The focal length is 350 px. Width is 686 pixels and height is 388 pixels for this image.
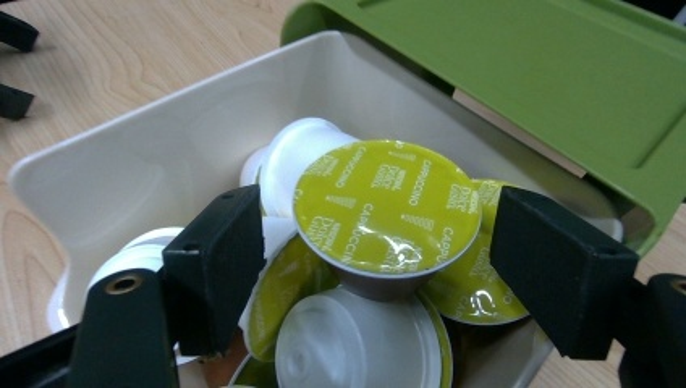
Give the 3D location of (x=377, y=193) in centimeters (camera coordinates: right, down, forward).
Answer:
(1.0, 0.0, 10.1)

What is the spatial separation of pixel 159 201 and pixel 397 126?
0.11 metres

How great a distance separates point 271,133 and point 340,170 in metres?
0.07

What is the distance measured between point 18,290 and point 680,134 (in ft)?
0.99

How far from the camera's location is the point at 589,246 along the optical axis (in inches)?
2.52

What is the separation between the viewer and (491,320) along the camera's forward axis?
10.8cm

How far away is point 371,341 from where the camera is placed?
9.7 cm

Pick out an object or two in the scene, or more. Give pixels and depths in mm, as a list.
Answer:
- white box [170,138]: 132 mm
- yellow-green foil lid [385,207]: 97 mm

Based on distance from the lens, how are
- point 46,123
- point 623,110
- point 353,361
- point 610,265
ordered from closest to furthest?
point 610,265 < point 353,361 < point 623,110 < point 46,123

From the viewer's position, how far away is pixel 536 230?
3.01 inches

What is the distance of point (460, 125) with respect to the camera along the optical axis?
0.13 meters

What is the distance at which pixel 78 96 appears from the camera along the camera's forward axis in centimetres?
28.7

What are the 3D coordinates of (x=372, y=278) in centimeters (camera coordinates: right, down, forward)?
(0.7, 2.1, 8.6)

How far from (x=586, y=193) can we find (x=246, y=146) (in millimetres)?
133

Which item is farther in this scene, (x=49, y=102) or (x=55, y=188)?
(x=49, y=102)

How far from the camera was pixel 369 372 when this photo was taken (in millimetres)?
93

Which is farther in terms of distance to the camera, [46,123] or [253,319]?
[46,123]

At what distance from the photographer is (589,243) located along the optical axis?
65mm
